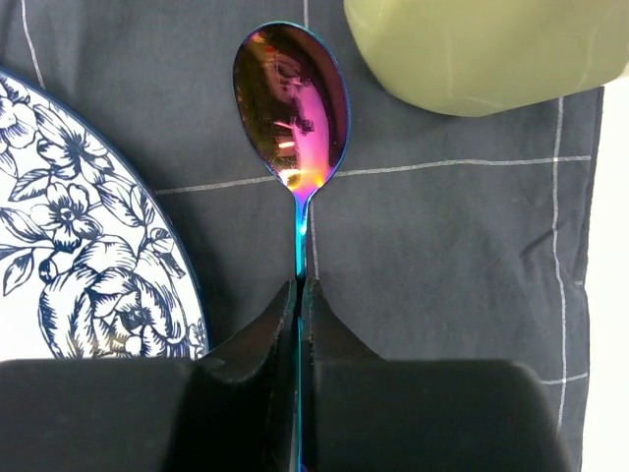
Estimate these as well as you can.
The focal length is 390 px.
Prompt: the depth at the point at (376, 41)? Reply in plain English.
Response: From where the picture was taken, the point at (376, 41) is about 100 mm away.

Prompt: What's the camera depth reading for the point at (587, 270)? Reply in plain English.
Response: From the look of it, the point at (587, 270) is 159 mm from the camera.

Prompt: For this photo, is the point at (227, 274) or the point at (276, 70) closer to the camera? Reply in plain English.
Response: Of the point at (227, 274) and the point at (276, 70), the camera is closer to the point at (276, 70).

